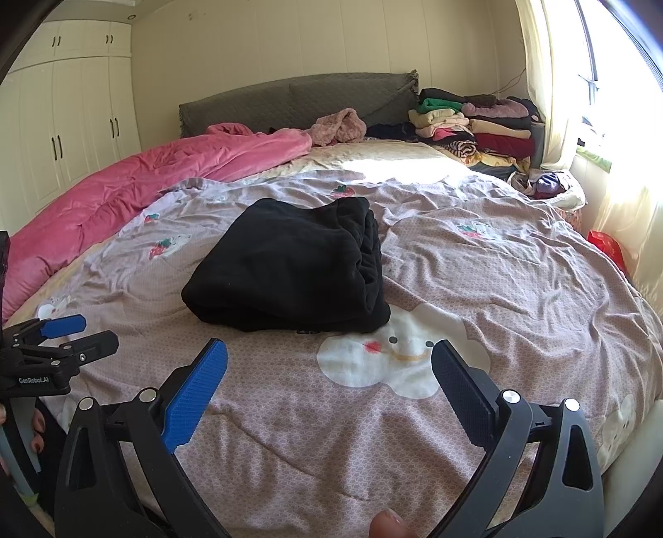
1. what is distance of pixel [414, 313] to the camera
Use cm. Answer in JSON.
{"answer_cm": 22.9}
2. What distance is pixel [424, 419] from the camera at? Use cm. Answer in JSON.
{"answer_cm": 15.2}
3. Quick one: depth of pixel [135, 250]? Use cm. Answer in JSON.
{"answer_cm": 41.9}
